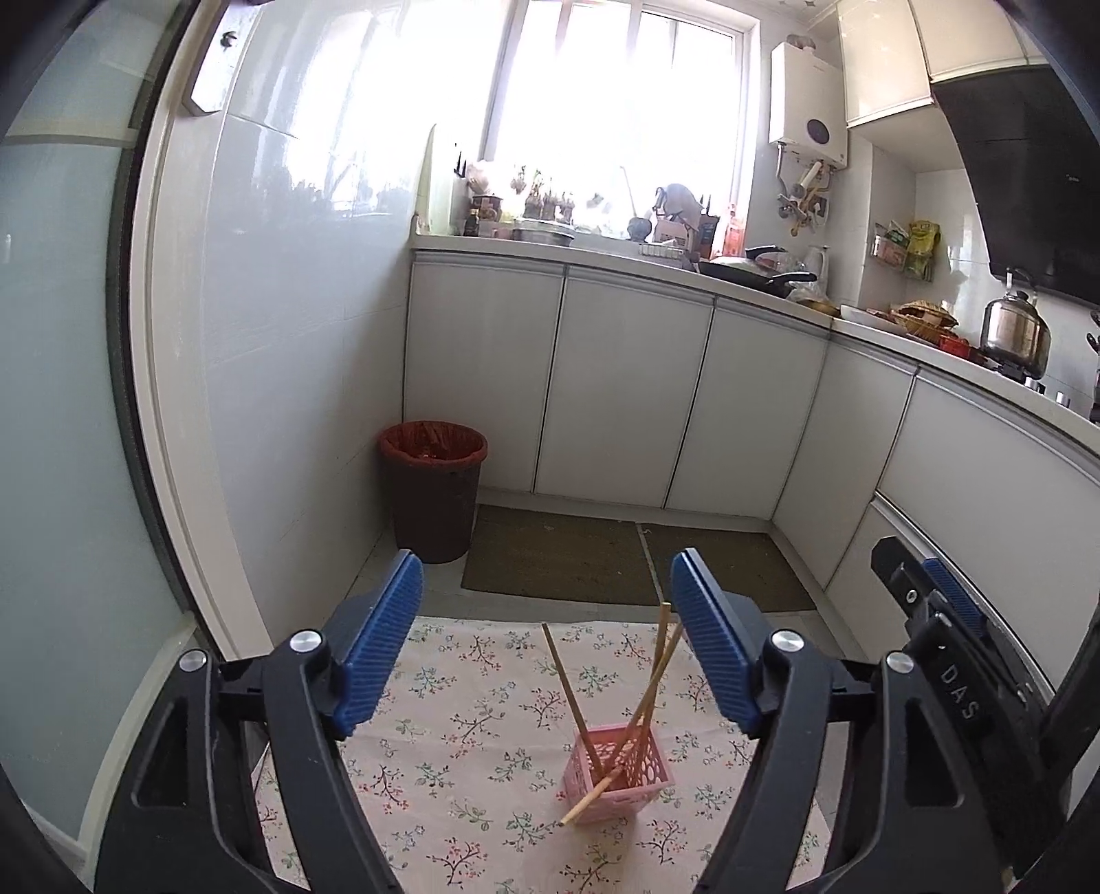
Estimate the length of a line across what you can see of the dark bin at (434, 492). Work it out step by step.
Actual span ≈ 24.3 cm
Opposite edges: (381, 482), (477, 500)
Span in the image = √((477 - 381)² + (500 - 482)²) = 98 px
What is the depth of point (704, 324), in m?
1.053
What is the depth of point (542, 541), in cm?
119.3
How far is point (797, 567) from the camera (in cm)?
115.4
